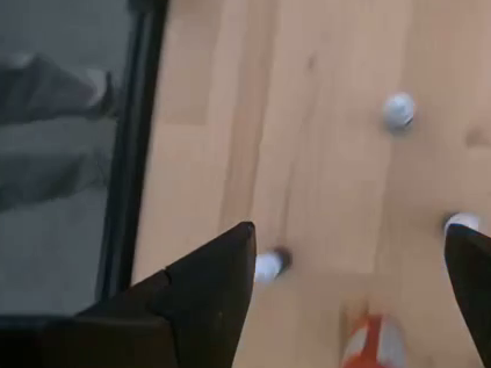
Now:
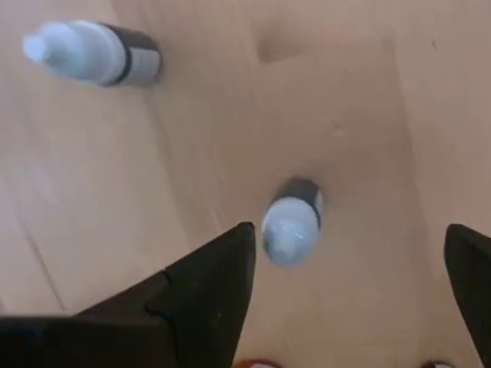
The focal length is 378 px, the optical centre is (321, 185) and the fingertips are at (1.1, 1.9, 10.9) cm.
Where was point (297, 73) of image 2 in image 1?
[483, 157]
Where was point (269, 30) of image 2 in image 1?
[477, 129]
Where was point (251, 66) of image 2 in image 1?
[459, 145]
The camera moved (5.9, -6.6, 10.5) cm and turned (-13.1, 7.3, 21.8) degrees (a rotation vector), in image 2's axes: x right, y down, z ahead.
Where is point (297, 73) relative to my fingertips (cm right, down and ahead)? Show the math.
In image 1: (483, 157)
Lens distortion: small
Without the rotation = (483, 157) rotated by (13.1, -7.3, -21.8) degrees = (399, 21)
Disparity in x = 399 − 297 = 102 px
Pixels from centre = 399 − 321 = 78 px
Depth = (focal length × move right − pixels from centre × move ahead) / disparity = (378 × 5.9 − 78 × 10.5) / 102 = (2230.2 − 819) / 102 = 1411.2 / 102 = 13.8 cm
Right of the camera = (x − centre x) × depth / focal length = (297 − 321) × 13.8 / 378 = -0.9 cm
Down from the camera = (y − centre y) × depth / focal length = (73 − 185) × 13.8 / 378 = -4.1 cm
Offset = (right, down, depth) − fingertips = (-0.9, -4.1, 13.8) − (1.1, 1.9, 10.9) = (-2.0, -6.0, 2.9) cm
Between the fingers? no
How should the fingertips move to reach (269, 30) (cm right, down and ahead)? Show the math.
In image 1: (477, 129)
Lens distortion: small
Without the rotation = (477, 129) rotated by (13.1, -7.3, -21.8) degrees = (385, -7)
Disparity in x = 385 − 269 = 116 px
Pixels from centre = 385 − 321 = 64 px
Depth = (focal length × move right − pixels from centre × move ahead) / disparity = (378 × 5.9 − 64 × 10.5) / 116 = (2230.2 − 672) / 116 = 1558.2 / 116 = 13.4 cm
Right of the camera = (x − centre x) × depth / focal length = (269 − 321) × 13.4 / 378 = -1.8 cm
Down from the camera = (y − centre y) × depth / focal length = (30 − 185) × 13.4 / 378 = -5.5 cm
Offset = (right, down, depth) − fingertips = (-1.8, -5.5, 13.4) − (1.1, 1.9, 10.9) = (-2.9, -7.4, 2.5) cm
Between the fingers? no
